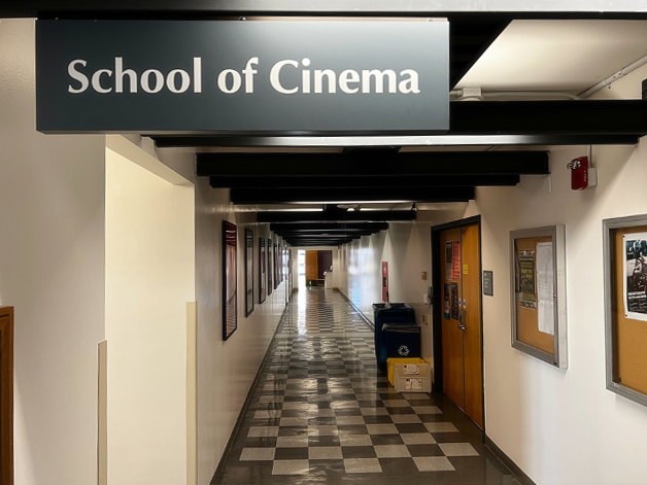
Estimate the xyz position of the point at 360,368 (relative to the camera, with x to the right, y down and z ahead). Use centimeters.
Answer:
(61, 210, 806)

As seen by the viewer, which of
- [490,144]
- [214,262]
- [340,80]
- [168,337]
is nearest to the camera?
[340,80]

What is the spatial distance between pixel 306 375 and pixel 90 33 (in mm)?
6988

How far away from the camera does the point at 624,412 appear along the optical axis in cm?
262

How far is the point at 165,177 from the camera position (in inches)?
119

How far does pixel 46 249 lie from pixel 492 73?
2102 millimetres

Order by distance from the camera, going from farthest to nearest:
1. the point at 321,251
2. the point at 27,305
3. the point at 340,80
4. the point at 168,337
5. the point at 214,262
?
the point at 321,251 → the point at 214,262 → the point at 168,337 → the point at 27,305 → the point at 340,80

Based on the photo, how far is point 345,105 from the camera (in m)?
1.09

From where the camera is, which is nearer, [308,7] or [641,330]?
[308,7]

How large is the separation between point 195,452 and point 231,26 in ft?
9.61

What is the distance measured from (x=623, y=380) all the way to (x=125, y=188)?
10.6ft

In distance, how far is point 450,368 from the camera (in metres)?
6.18

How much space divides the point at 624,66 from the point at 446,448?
3652 mm

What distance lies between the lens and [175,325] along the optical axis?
326cm

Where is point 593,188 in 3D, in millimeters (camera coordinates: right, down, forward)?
(1625, -322, 2906)

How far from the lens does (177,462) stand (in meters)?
3.23

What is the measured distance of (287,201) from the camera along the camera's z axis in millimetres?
5043

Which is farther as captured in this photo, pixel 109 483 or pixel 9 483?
pixel 109 483

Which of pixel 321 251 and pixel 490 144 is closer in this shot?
pixel 490 144

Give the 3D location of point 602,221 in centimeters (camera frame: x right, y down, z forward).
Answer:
(160, -12, 278)

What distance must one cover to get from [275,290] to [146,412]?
8.73 meters

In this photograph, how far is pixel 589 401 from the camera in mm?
2961

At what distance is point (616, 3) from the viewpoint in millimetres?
1120
